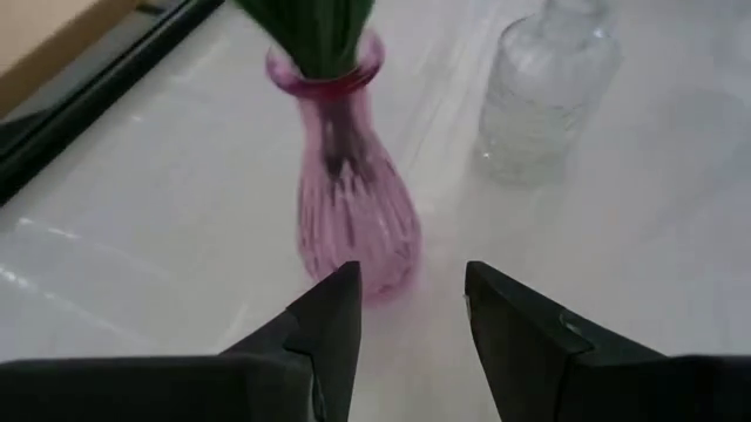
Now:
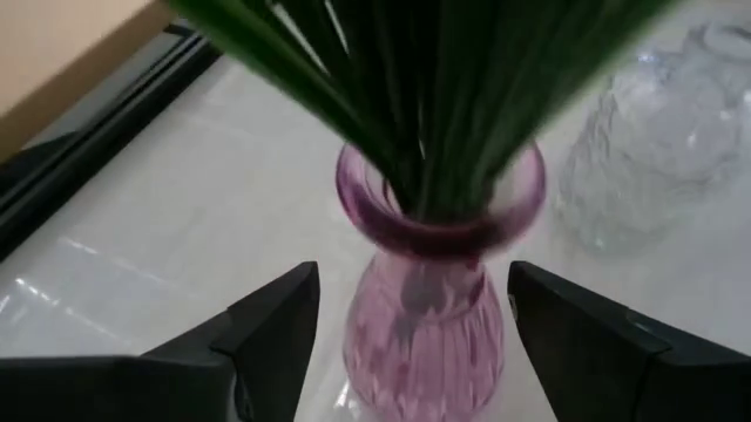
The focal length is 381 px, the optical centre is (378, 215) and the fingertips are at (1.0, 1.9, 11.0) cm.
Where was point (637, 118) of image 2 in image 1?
[521, 64]
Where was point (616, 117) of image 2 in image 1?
[506, 64]
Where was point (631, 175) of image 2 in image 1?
[520, 108]
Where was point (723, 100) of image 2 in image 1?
[575, 47]
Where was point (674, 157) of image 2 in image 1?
[547, 92]
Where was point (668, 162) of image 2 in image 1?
[543, 96]
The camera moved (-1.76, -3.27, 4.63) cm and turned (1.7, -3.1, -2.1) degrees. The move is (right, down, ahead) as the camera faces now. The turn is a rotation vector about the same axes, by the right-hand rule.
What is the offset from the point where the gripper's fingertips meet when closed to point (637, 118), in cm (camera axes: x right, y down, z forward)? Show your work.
Same point in image 1: (521, 64)
Lens distortion: small
Without the rotation = (521, 64) rotated by (-1.7, 3.1, 2.1) degrees = (549, 79)
Parallax in x = 549 - 637 = -88 px
Pixels from centre = 549 - 378 = 171 px
Depth = (focal length × move right - pixels from centre × move ahead) / parallax = (381 × (-1.76) - 171 × 4.63) / (-88) = (-670.56 - 791.73) / (-88) = -1462.29 / (-88) = 16.6 cm
Right of the camera = (x - centre x) × depth / focal length = (637 - 378) × 16.6 / 381 = 11.3 cm
Down from the camera = (y - centre y) × depth / focal length = (118 - 215) × 16.6 / 381 = -4.2 cm
From the fingertips = (right, down, depth) - fingertips = (11.3, -4.2, 16.6) - (1.0, 1.9, 11.0) = (10.3, -6.1, 5.6) cm
Would closing now pinch that exact spot? no
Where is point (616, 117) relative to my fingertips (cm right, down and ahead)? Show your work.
Same point in image 1: (506, 64)
Lens distortion: small
Without the rotation = (506, 64) rotated by (-1.7, 3.1, 2.1) degrees = (533, 79)
Parallax in x = 533 - 616 = -83 px
Pixels from centre = 533 - 378 = 155 px
Depth = (focal length × move right - pixels from centre × move ahead) / parallax = (381 × (-1.76) - 155 × 4.63) / (-83) = (-670.56 - 717.65) / (-83) = -1388.21 / (-83) = 16.7 cm
Right of the camera = (x - centre x) × depth / focal length = (616 - 378) × 16.7 / 381 = 10.4 cm
Down from the camera = (y - centre y) × depth / focal length = (117 - 215) × 16.7 / 381 = -4.3 cm
From the fingertips = (right, down, depth) - fingertips = (10.4, -4.3, 16.7) - (1.0, 1.9, 11.0) = (9.4, -6.2, 5.7) cm
Would closing now pinch that exact spot? no
